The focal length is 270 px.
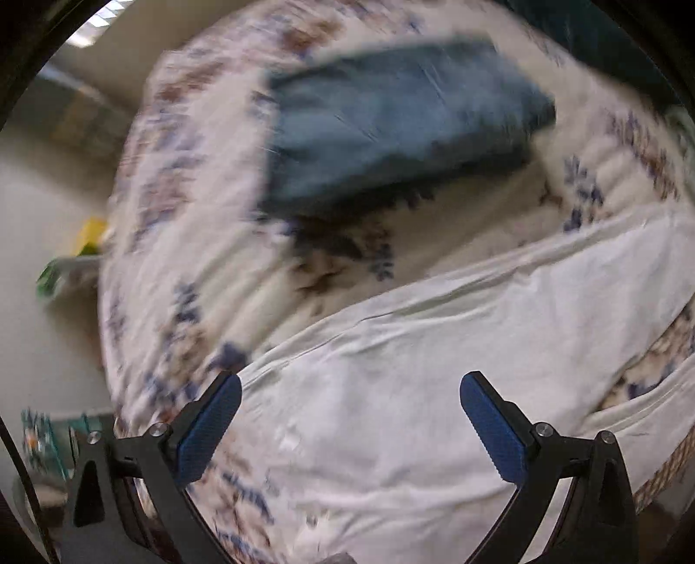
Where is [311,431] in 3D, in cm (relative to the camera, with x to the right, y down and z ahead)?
(-3.9, 14.3, 24.8)

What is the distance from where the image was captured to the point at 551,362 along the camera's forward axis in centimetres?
19.0

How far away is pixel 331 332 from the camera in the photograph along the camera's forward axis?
0.834ft

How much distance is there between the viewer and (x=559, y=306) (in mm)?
192

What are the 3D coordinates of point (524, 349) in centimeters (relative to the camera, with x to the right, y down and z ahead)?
(15.9, 5.0, 20.1)

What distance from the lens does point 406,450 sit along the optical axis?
221mm

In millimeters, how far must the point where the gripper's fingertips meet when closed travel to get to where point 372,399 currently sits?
126

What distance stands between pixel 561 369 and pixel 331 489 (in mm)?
267

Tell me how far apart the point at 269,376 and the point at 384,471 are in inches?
6.18

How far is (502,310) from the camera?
212 millimetres

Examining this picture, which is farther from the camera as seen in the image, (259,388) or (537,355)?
(259,388)

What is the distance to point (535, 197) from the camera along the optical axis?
20.6cm

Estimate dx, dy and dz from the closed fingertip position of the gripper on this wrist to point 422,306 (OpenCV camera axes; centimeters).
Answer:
(6.6, -2.3, 10.4)

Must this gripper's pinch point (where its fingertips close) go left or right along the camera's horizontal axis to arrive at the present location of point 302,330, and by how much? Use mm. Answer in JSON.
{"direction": "left", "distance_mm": 47}

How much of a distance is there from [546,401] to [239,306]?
342 millimetres

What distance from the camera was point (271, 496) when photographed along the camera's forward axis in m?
0.253

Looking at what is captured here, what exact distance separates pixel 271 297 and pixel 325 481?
213mm

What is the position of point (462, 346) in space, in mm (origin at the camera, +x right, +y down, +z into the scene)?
(101, 47, 221)

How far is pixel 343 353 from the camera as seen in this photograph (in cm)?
24.9

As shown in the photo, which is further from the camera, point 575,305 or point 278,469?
point 278,469

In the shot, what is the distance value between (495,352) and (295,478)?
0.252 m

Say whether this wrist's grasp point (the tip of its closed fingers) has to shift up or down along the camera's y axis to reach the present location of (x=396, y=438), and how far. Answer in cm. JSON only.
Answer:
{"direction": "down", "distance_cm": 10.4}

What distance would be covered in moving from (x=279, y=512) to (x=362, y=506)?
0.114 meters

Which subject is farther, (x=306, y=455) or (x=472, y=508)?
(x=306, y=455)

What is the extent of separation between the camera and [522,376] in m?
0.198
